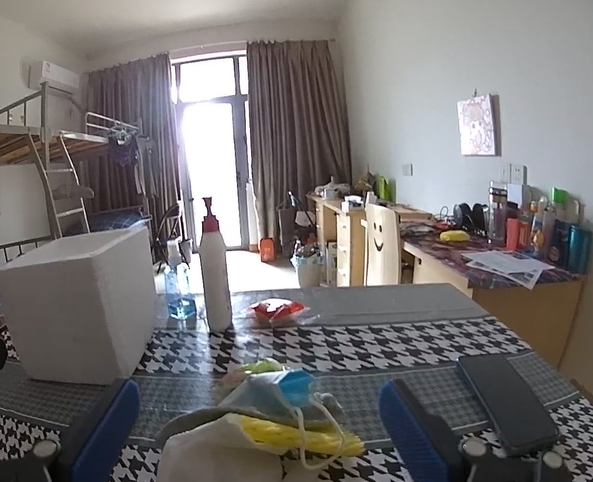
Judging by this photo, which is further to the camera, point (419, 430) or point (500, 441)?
point (500, 441)

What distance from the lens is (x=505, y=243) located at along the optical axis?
41.03 inches

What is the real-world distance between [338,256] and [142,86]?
3254 mm

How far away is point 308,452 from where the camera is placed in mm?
212

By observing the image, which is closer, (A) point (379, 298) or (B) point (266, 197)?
(A) point (379, 298)

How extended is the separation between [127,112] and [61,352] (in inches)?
159.97

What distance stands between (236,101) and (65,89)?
2.147m

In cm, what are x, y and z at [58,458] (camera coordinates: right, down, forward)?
(-5.8, 5.2, 4.8)

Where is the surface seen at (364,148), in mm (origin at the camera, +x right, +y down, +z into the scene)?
(724, -986, 3248)

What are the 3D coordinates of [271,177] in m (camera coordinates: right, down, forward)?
(-0.291, -0.763, 3.773)

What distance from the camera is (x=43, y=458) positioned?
0.045m

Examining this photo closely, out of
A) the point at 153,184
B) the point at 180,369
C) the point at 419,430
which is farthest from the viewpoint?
the point at 153,184

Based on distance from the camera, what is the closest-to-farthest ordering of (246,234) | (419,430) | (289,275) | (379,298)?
(419,430), (379,298), (289,275), (246,234)

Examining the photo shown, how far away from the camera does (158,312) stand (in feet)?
1.670

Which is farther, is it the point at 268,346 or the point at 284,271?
the point at 284,271

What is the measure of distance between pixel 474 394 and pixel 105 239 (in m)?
0.533

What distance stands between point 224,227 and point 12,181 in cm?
263.3

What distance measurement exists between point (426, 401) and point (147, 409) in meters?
0.295

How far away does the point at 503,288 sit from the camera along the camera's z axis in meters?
0.650

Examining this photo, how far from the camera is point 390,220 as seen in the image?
1.117 m

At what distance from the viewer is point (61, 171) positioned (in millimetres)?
1632

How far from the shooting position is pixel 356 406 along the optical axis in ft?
0.935

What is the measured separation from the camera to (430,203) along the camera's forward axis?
1.946m
